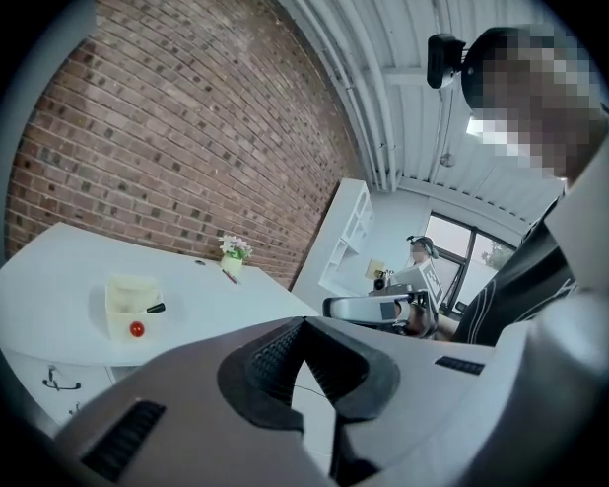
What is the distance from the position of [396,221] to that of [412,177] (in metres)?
0.92

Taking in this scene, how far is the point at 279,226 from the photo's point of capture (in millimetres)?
1174

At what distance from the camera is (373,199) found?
252.1 cm

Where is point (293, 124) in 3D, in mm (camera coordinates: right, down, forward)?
(-84, -849, 892)

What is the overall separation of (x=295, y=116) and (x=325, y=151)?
47.4cm

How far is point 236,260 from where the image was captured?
79.6cm

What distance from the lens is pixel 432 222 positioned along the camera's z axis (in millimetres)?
2140

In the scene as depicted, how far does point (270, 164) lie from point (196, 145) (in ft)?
1.52

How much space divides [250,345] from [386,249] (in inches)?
101.41

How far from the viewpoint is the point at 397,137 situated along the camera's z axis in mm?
1600

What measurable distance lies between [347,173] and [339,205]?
56.1 centimetres

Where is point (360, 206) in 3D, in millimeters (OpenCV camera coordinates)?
(605, -404, 1531)

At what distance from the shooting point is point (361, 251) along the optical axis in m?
2.29

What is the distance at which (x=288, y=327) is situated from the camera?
0.09m

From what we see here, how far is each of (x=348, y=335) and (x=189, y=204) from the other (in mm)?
849

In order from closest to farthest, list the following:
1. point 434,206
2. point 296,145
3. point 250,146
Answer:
point 250,146 → point 296,145 → point 434,206

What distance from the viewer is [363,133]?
4.684 feet

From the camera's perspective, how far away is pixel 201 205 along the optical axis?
67.4 cm

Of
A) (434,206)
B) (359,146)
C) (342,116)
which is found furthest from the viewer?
(434,206)

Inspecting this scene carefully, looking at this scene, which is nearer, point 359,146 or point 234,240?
point 234,240

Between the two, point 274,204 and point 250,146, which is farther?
point 274,204

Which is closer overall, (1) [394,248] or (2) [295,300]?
(2) [295,300]

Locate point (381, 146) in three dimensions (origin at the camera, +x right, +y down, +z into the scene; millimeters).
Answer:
(955, -1208, 1519)
